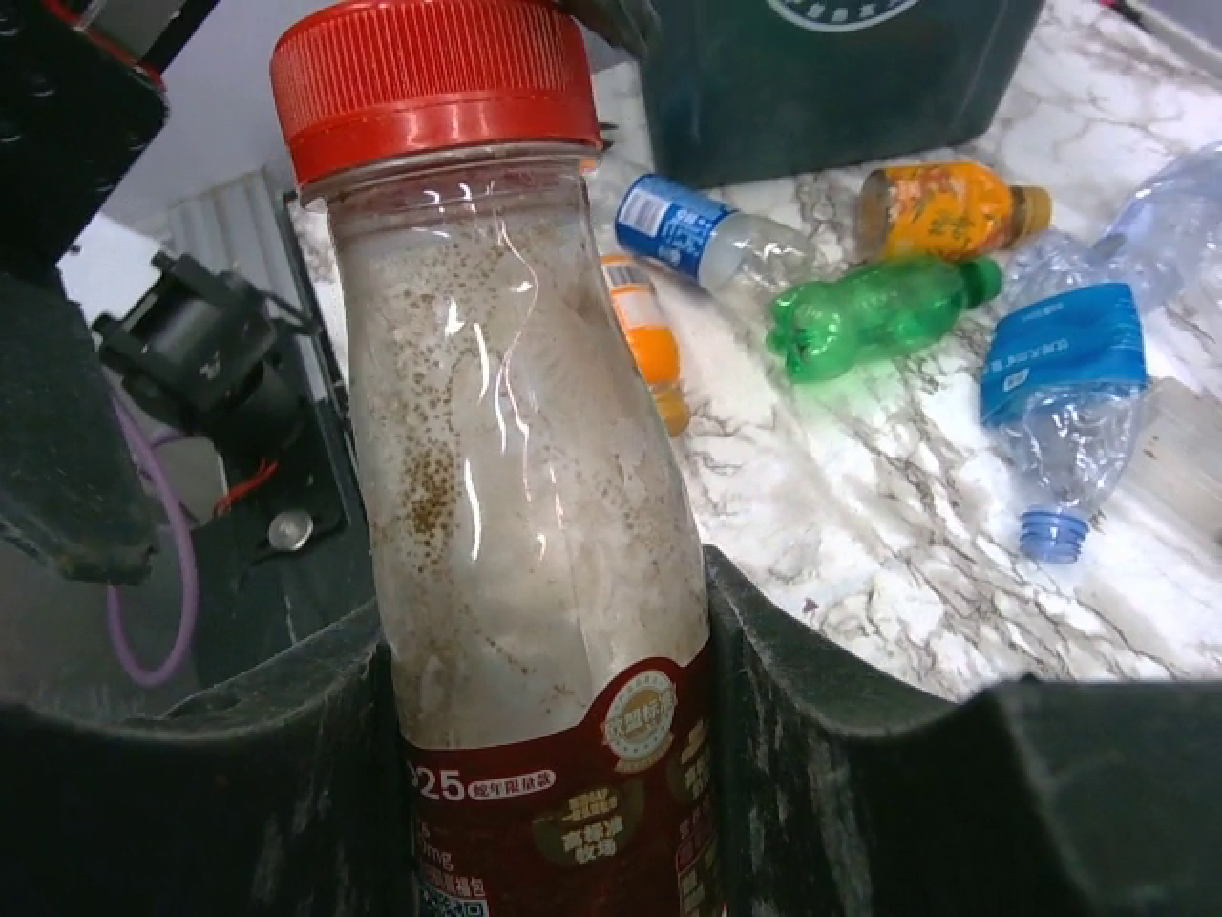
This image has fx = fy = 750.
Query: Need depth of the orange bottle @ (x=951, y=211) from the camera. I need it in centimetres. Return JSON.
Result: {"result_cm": 48.0}
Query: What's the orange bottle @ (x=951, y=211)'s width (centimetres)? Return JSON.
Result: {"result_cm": 6.1}
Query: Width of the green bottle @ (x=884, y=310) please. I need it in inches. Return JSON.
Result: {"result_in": 2.3}
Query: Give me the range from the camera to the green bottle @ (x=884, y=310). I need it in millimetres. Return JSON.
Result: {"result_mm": 442}
